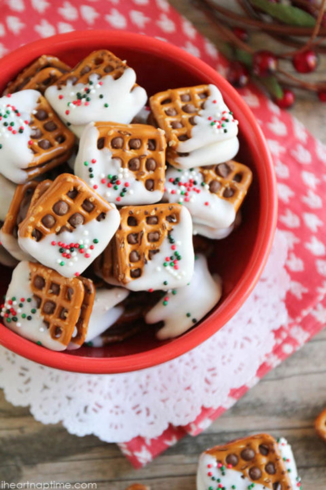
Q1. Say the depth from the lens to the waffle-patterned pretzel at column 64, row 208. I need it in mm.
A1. 301

